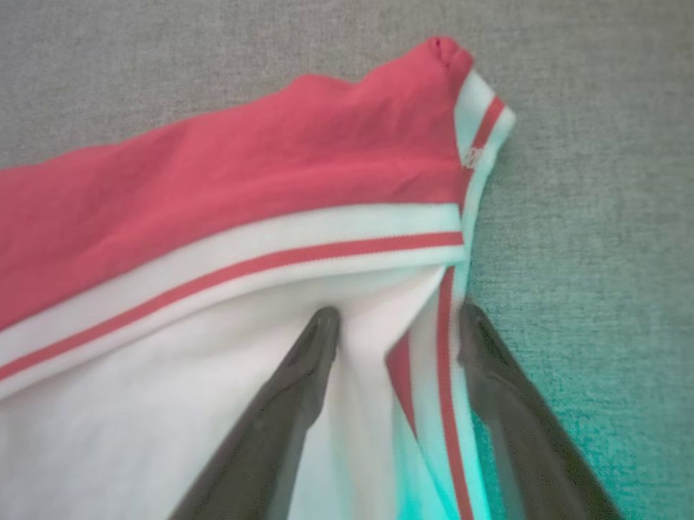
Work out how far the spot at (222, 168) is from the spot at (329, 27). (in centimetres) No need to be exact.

6 centimetres

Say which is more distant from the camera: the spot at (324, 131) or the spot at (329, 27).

The spot at (329, 27)

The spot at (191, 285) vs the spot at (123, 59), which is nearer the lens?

The spot at (191, 285)

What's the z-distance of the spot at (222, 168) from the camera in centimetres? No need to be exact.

10 centimetres

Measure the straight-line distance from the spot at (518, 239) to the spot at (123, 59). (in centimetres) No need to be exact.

15 centimetres

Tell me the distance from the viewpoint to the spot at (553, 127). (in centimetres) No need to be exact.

10 centimetres

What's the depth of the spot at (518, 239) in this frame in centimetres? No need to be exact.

9 centimetres

